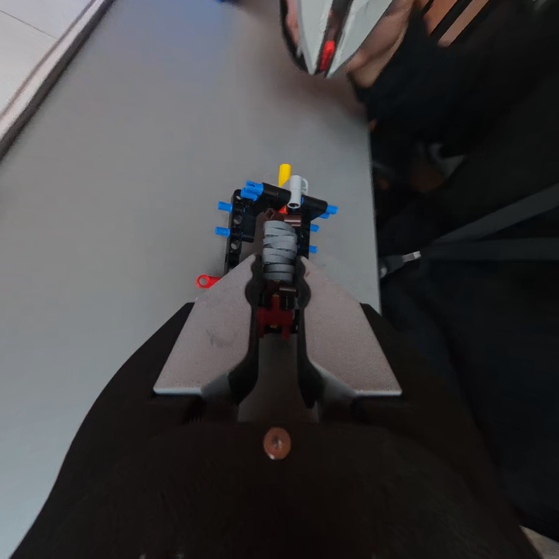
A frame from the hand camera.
Relative to the camera, the surface at (19, 536) sits at a depth of 9.0 cm.
Between the surface at (554, 1) and the surface at (430, 322), the more distant from the lens is the surface at (554, 1).
From where the picture was taken, the surface at (218, 237) is about 17.2 cm away.
Straight-line distance, the surface at (517, 483) to the surface at (123, 376): 32.2 cm.
The depth at the surface at (123, 376) is 6.7 cm.
In this image, the depth of the surface at (517, 483) is roughly 20.3 cm.
The surface at (523, 331) is at a depth of 18.7 cm.
